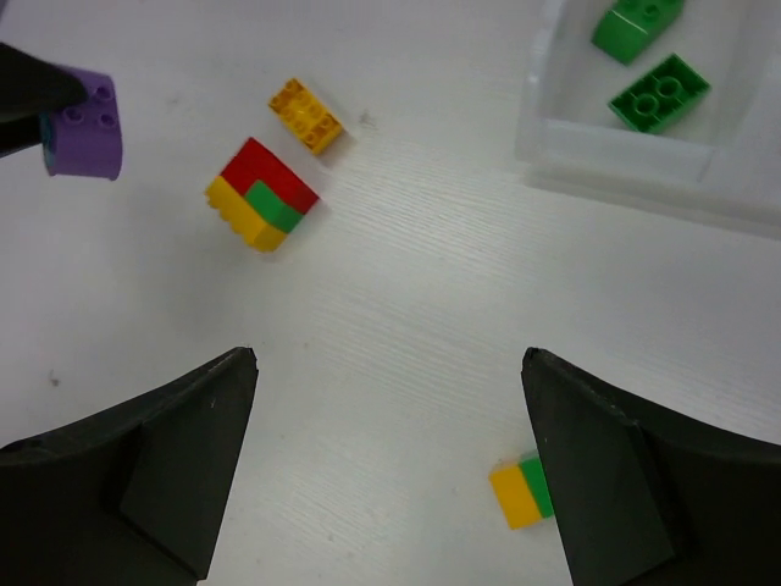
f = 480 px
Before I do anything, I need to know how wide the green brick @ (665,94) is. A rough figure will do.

Approximately 2 inches

